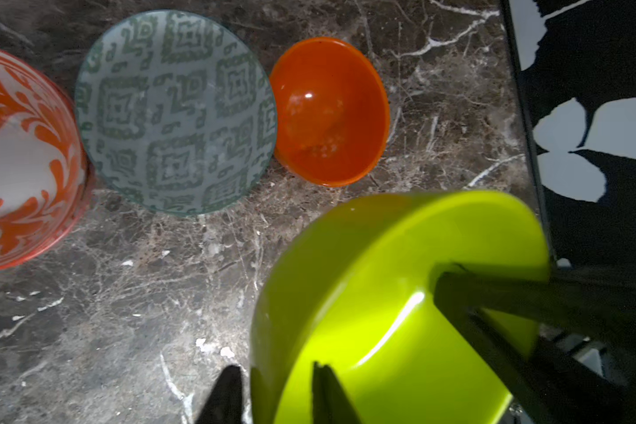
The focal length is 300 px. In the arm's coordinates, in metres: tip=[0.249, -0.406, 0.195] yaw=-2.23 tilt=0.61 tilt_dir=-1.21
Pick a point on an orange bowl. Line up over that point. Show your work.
Orange bowl: pixel (326, 81)
Where the gripper would land: (205, 280)
Gap right in the picture ~ 0.102 m
Gap up in the picture ~ 0.166 m
Picture right, in the arm's axes = (cos(yaw), sin(yaw)) = (cos(-2.23), sin(-2.23)) = (-0.612, -0.790)
Picture up, in the arm's axes = (-sin(yaw), cos(yaw)) = (0.790, -0.612)
Move = gap right * picture right + gap up * picture up = 0.102 * (-0.612, -0.790) + 0.166 * (0.790, -0.612) = (0.069, -0.182) m
New position = tip + move = (0.249, -0.406) + (0.069, -0.182) = (0.318, -0.588) m
Length of the move = sqrt(0.069**2 + (-0.182)**2) = 0.195 m
Already lined up (within 0.02 m)? 0.195 >= 0.02, so no
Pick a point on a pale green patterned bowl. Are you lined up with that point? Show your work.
Pale green patterned bowl: pixel (176, 114)
Where the gripper would land: (205, 280)
Gap right in the picture ~ -0.026 m
Gap up in the picture ~ 0.124 m
Picture right, in the arm's axes = (cos(yaw), sin(yaw)) = (cos(-2.23), sin(-2.23)) = (-0.612, -0.790)
Picture up, in the arm's axes = (-sin(yaw), cos(yaw)) = (0.790, -0.612)
Move = gap right * picture right + gap up * picture up = -0.026 * (-0.612, -0.790) + 0.124 * (0.790, -0.612) = (0.114, -0.055) m
New position = tip + move = (0.249, -0.406) + (0.114, -0.055) = (0.363, -0.461) m
Length of the move = sqrt(0.114**2 + (-0.055)**2) = 0.127 m
Lined up (within 0.02 m)? 0.127 >= 0.02, so no
